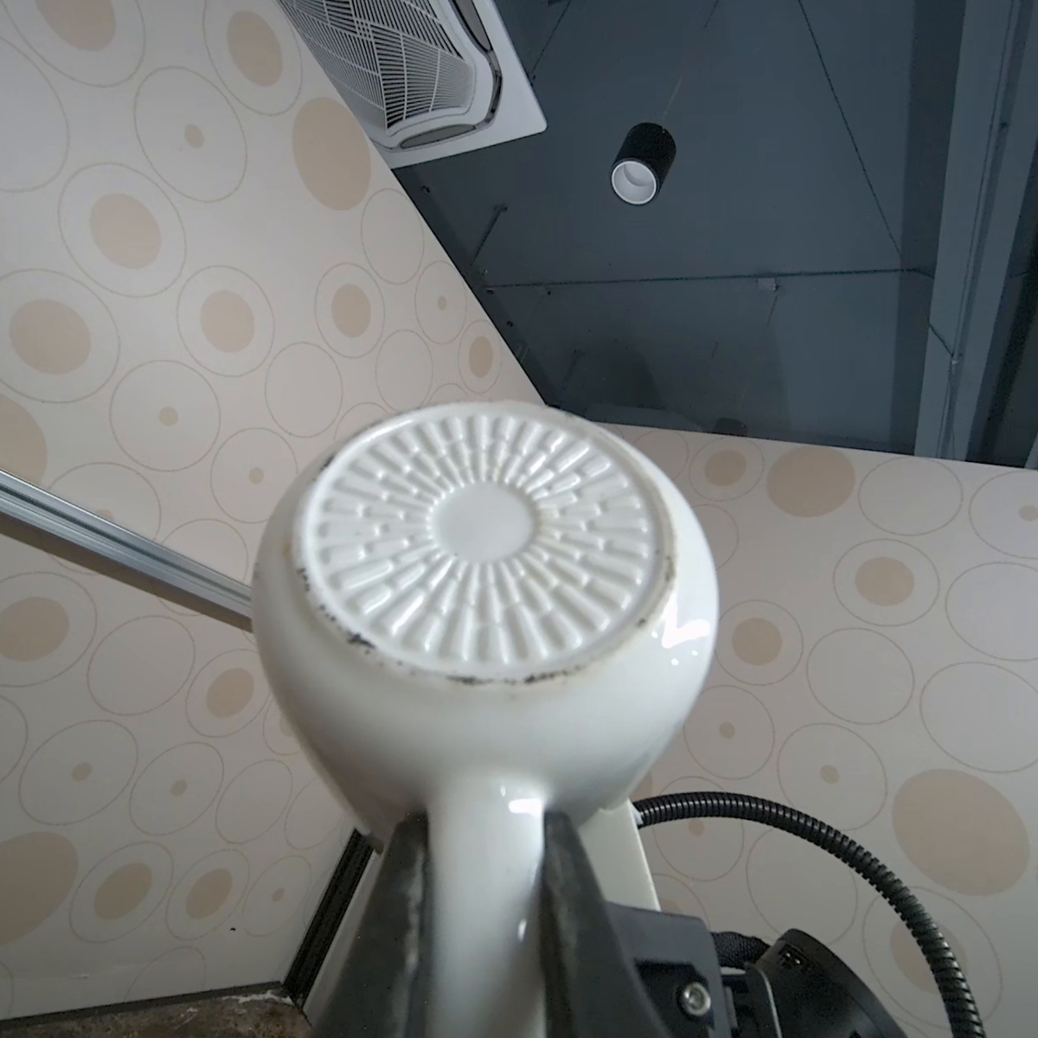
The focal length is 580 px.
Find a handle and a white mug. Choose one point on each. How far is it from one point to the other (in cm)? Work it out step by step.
Handle: at (485, 812), depth ≈ 7.9 cm
White mug: at (485, 596), depth ≈ 9.0 cm
Offset across the image ≈ 2.6 cm
Depth offset = 9.0 - 7.9 = 1.1 cm
Straight-line distance = √(offset across the image² + depth offset²) = √(2.6² + 1.1²) = 2.8 cm
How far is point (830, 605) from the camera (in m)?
0.712
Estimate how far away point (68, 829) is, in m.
0.595
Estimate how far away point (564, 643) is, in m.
0.085
